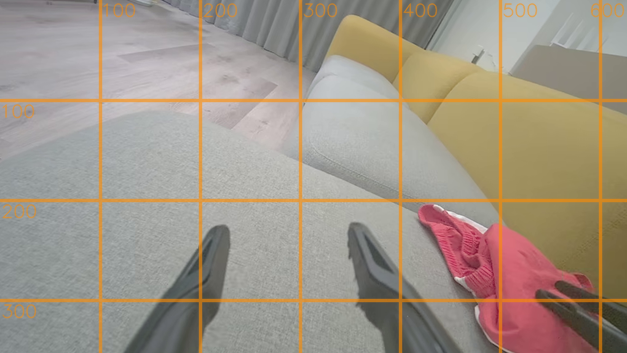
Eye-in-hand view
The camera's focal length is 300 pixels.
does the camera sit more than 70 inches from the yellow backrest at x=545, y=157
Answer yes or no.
no
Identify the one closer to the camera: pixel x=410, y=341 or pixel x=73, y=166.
pixel x=410, y=341
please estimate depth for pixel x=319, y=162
~24.6 inches
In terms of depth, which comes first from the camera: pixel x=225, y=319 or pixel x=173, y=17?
pixel x=225, y=319
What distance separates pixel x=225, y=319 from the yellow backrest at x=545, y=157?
~35.9 inches
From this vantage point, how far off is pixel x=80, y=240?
~7.4 inches
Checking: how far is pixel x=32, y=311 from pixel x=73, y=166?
~5.8 inches
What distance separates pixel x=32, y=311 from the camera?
~5.5 inches
